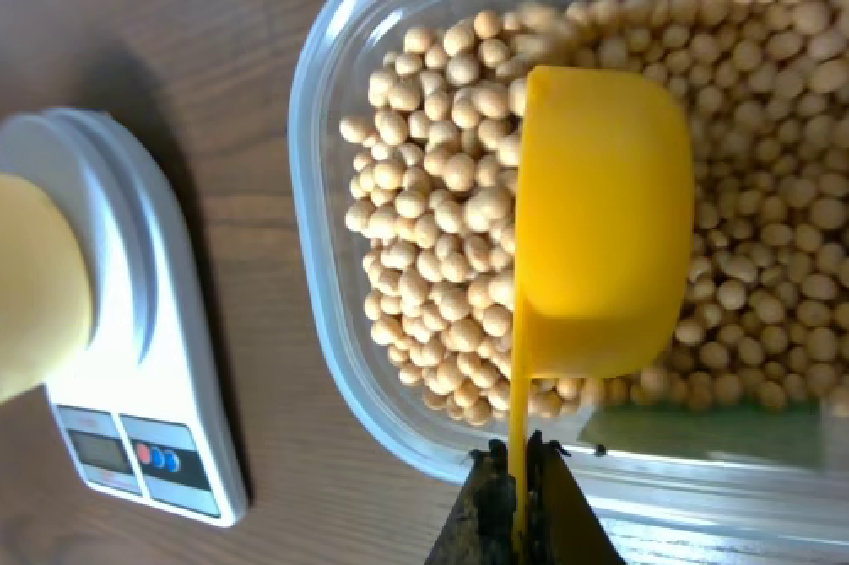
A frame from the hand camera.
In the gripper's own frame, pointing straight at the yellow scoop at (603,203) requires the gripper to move up.
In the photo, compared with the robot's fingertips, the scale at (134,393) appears higher.
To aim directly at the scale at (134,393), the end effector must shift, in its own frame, down.
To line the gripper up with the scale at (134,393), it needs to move 19 cm to the left.
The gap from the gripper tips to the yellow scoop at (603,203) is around 5 cm.
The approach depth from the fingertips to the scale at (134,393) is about 17 cm.
